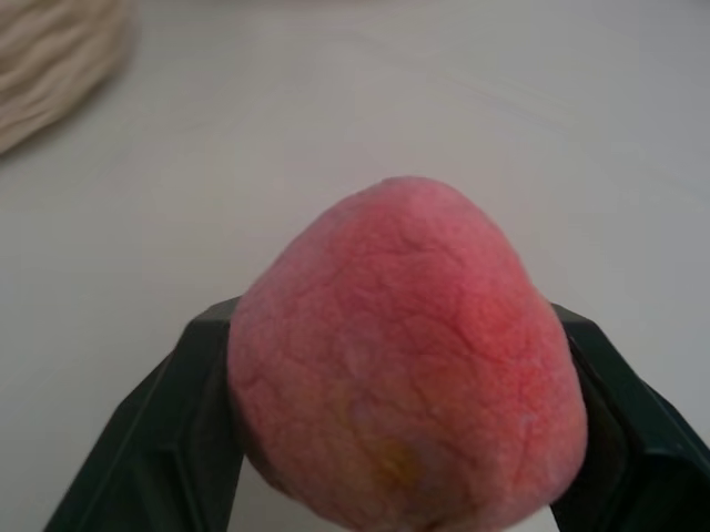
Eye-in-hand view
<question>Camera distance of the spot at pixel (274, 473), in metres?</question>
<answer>About 0.062 metres</answer>
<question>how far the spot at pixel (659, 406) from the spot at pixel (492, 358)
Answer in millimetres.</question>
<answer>About 28 millimetres</answer>
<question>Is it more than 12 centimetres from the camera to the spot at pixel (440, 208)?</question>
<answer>No</answer>
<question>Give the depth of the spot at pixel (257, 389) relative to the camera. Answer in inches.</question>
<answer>About 2.4 inches</answer>
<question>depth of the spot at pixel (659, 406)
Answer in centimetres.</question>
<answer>About 6.1 centimetres</answer>
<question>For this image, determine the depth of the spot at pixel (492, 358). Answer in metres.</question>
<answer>About 0.054 metres</answer>
